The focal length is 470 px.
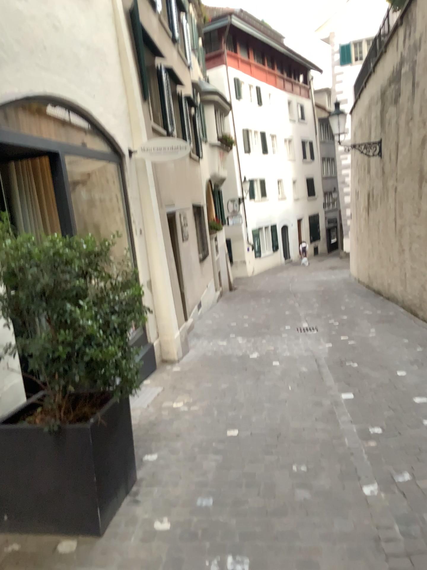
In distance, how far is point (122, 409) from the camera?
283 cm

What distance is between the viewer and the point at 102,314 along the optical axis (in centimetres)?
255

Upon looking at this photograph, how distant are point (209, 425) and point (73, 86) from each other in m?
3.20

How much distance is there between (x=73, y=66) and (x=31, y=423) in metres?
3.25

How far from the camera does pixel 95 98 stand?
15.7ft

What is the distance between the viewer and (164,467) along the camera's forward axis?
321cm

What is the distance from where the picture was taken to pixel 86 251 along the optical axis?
8.40ft

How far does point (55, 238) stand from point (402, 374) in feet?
12.4

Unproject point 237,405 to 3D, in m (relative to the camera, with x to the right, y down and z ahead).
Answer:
(0.22, 1.12, 4.35)

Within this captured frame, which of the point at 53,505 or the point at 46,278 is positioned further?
the point at 53,505

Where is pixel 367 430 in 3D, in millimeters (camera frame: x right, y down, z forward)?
(1169, 1120, 3621)

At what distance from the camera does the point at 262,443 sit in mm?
3506

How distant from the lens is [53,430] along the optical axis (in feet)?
7.84

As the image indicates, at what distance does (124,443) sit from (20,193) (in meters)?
2.70

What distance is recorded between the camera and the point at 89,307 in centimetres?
248

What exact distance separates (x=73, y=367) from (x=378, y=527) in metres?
1.76

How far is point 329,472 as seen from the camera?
3.02m

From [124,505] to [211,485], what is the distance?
54 centimetres

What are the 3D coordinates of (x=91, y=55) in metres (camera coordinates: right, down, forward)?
(-1.25, -2.32, 4.81)
